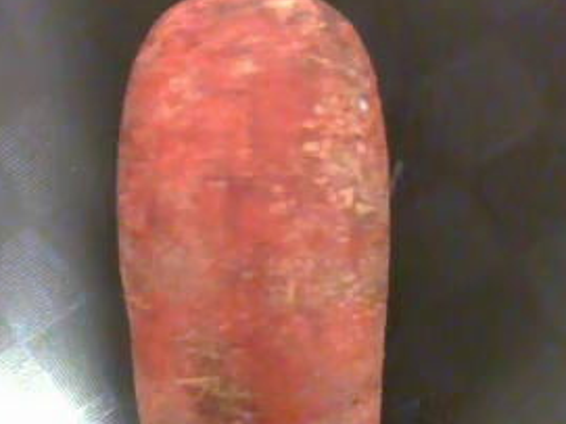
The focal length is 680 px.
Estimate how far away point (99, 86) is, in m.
0.09
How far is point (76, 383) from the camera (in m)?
0.10
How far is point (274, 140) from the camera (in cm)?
6.5
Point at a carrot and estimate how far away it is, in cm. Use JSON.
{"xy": [249, 143], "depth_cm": 6.5}
